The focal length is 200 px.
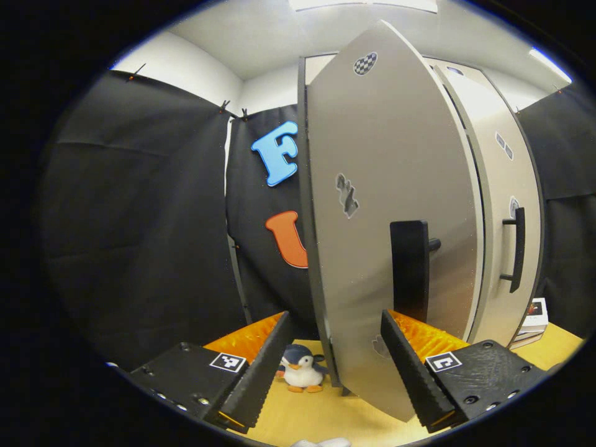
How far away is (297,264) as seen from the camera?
0.95m

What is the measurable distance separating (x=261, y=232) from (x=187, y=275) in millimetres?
441

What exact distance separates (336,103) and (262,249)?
86.1 centimetres

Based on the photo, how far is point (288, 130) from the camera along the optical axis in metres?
0.92

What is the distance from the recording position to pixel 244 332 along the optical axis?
10.0 centimetres

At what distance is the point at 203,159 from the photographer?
834mm

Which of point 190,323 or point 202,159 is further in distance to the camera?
point 202,159

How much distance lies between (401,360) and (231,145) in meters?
1.18

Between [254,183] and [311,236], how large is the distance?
75.2 cm

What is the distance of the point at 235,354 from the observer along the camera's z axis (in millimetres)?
75

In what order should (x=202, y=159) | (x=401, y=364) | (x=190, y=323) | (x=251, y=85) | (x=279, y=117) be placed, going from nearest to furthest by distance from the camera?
(x=401, y=364) < (x=190, y=323) < (x=202, y=159) < (x=279, y=117) < (x=251, y=85)

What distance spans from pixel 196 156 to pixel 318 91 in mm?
704

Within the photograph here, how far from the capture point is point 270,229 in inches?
39.03

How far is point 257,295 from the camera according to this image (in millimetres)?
1020

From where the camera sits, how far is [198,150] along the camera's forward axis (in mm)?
798

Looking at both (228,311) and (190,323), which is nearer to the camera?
(190,323)

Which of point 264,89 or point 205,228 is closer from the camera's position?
point 205,228

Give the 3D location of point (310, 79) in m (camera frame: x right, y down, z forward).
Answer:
(0.005, -0.374, 0.344)

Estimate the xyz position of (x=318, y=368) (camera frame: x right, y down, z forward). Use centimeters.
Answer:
(3.8, 55.8, 50.3)

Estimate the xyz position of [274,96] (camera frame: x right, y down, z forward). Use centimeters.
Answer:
(-19.0, -88.0, 98.9)

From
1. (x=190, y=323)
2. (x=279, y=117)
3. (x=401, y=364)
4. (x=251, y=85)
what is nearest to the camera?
(x=401, y=364)

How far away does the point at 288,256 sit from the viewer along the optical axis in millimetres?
967

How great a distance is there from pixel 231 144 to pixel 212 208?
16.95 inches
